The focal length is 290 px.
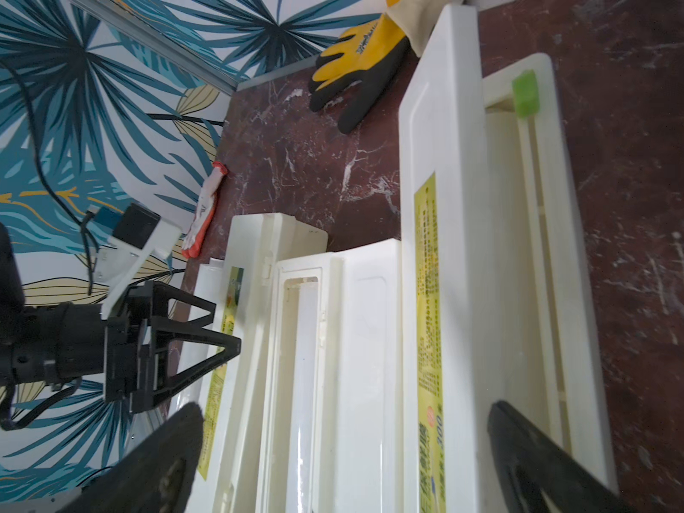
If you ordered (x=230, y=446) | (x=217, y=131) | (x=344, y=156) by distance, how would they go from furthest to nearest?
(x=217, y=131)
(x=344, y=156)
(x=230, y=446)

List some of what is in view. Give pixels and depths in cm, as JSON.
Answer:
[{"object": "yellow-and-black glove", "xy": [357, 58], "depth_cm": 34.5}]

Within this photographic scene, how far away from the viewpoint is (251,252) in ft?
1.039

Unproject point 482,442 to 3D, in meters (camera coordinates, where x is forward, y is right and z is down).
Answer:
(0.096, 0.046, 0.057)

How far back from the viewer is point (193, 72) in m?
0.664

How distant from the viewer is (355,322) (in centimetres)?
22.5

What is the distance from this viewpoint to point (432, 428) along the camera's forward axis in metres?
0.133

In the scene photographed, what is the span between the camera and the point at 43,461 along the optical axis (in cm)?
66.4

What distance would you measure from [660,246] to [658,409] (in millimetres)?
86

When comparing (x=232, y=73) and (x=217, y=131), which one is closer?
(x=232, y=73)

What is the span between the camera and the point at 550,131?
0.489 feet

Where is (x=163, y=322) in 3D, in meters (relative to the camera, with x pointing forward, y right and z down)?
(0.232, -0.144, 0.049)

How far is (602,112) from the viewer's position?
198 mm

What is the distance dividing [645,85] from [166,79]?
2.628 ft

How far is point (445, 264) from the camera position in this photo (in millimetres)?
123

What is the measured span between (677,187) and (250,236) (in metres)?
0.340

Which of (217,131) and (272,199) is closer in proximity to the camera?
(272,199)

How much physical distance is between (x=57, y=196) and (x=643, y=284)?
2.785 feet
